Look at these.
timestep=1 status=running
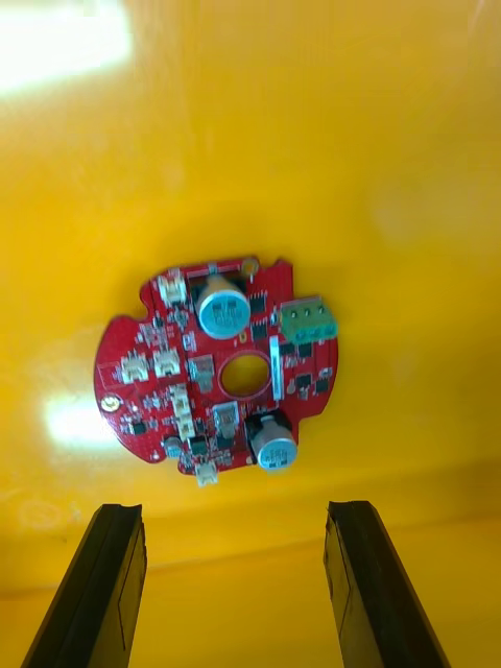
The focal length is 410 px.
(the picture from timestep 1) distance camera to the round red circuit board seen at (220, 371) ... 15.0 cm
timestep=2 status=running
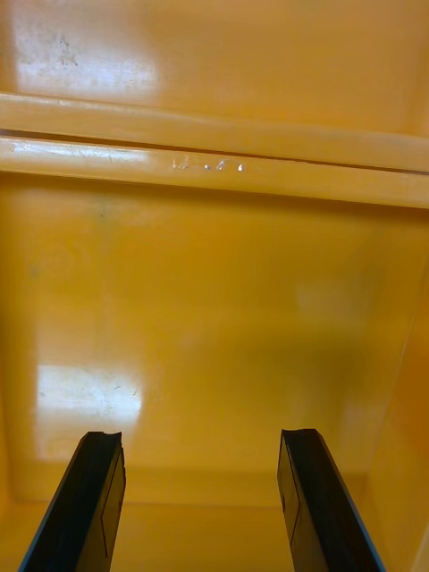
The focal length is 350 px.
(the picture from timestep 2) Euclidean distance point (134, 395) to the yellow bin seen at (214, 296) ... 10.0 cm
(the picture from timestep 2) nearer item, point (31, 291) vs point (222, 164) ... point (222, 164)
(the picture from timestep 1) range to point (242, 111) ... 12.1 cm
